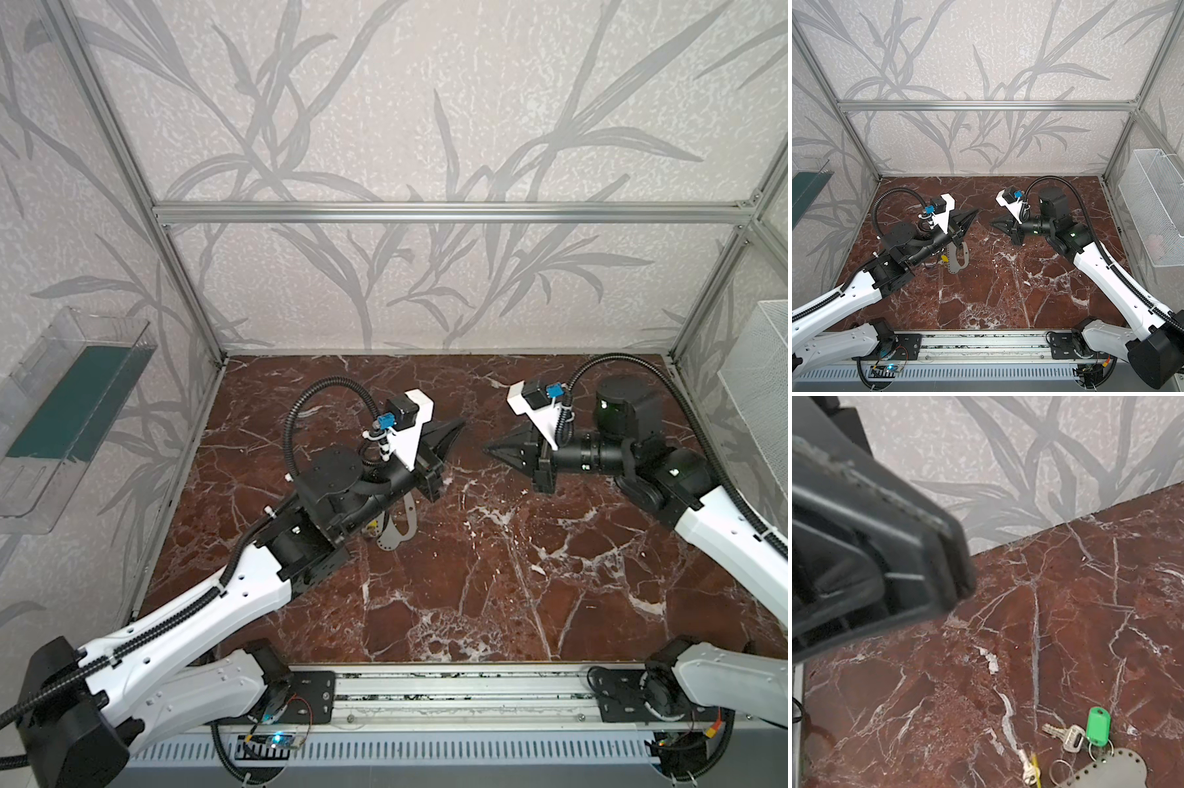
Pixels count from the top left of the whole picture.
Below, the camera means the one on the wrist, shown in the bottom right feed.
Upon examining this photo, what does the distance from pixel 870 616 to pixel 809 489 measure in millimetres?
27

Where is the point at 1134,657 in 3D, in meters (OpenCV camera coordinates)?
(0.172, 0.072, 0.527)

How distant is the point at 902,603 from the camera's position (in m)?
0.090

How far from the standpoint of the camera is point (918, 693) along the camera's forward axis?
1.830 ft

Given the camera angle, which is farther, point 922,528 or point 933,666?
point 933,666

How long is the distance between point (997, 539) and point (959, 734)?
395mm

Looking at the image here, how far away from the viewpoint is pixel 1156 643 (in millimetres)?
533

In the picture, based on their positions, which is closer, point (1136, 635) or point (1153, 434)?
point (1136, 635)

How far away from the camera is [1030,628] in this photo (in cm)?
59.6

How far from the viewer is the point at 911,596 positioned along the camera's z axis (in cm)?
8.7

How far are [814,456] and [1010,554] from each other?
0.635m

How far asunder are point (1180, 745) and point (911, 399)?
540mm

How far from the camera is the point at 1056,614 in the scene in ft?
1.988

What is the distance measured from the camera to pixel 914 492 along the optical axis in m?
0.086

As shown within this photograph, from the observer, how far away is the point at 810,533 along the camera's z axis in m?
0.089

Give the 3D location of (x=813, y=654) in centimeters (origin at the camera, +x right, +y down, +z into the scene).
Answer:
(-4.1, 1.4, 11.1)

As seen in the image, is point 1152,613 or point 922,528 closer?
point 922,528
